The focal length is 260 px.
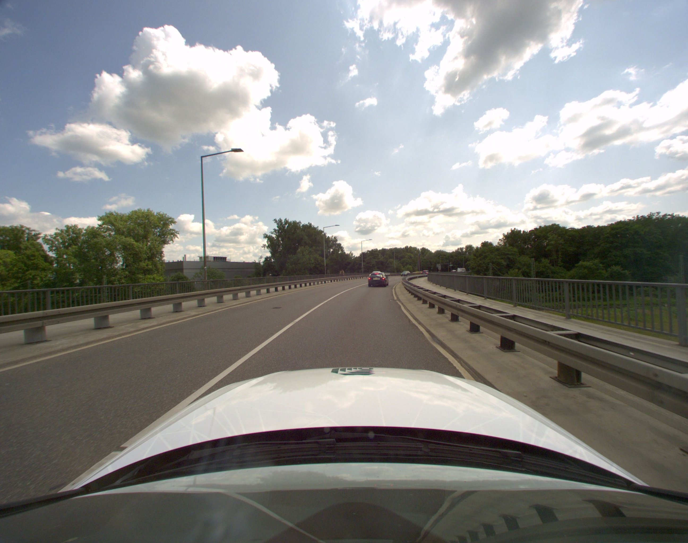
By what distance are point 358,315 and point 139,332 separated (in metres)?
6.13

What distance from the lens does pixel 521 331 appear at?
352cm

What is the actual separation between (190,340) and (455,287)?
47.4ft

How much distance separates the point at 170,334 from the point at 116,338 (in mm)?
1041

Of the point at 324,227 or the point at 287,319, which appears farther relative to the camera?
the point at 324,227

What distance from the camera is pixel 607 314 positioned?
5.51 meters

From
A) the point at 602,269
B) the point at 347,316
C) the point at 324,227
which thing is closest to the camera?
the point at 347,316

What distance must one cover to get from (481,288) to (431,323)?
236 inches

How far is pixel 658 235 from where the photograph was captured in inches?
2854

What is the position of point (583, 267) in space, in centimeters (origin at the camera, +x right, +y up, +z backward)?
(6036, 65, -6616)

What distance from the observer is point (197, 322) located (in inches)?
315

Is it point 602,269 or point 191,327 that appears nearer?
point 191,327

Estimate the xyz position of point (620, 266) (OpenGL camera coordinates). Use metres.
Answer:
(67.29, 0.79, -63.61)

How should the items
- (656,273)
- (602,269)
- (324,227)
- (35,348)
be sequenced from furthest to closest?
(656,273) → (602,269) → (324,227) → (35,348)

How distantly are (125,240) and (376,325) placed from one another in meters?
99.3

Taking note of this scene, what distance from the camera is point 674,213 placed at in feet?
247

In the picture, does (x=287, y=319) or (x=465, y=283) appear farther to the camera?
(x=465, y=283)

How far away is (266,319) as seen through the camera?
824 centimetres

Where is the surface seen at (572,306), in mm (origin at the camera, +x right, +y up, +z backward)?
(5577, -903, -6432)

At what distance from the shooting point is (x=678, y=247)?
76414mm

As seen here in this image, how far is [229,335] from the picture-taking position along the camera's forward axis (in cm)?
619

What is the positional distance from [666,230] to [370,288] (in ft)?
334

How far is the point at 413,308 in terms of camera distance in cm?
997
